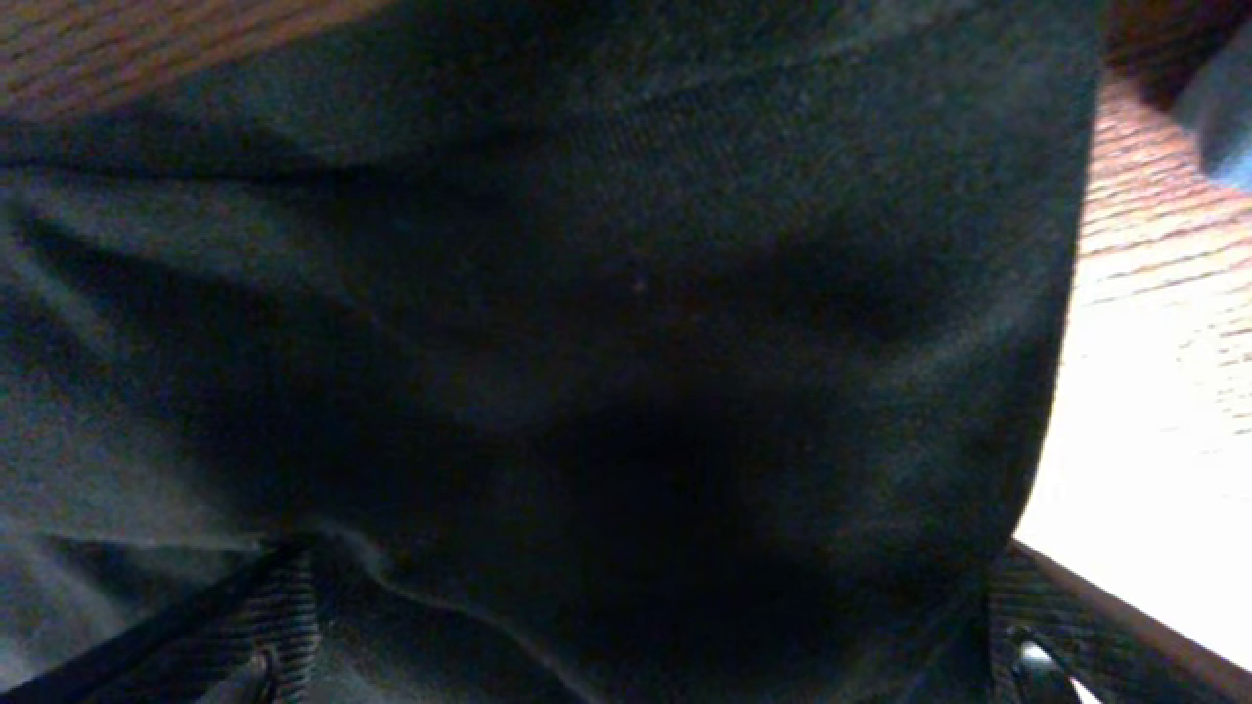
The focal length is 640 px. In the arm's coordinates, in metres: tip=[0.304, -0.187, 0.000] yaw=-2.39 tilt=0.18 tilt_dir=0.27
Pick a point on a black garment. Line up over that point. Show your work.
Black garment: pixel (585, 335)
Going straight down, the gripper lands at: (622, 567)
Error right in the picture ≈ -0.007 m
Error up in the picture ≈ 0.037 m
Picture right, in the arm's axes = (cos(yaw), sin(yaw)) = (cos(-2.39), sin(-2.39)) = (-0.731, -0.683)
Picture up, in the arm's axes = (-sin(yaw), cos(yaw)) = (0.683, -0.731)
Move = error right × picture right + error up × picture up = -0.007 × (-0.731, -0.683) + 0.037 × (0.683, -0.731) = (0.030, -0.022) m
Target = tip + move = (0.304, -0.187) + (0.030, -0.022) = (0.334, -0.209) m
Length of the move = √(0.030² + (-0.022)²) = 0.037 m
Lined up already (within 0.02 m)? 0.037 ≥ 0.02, so no
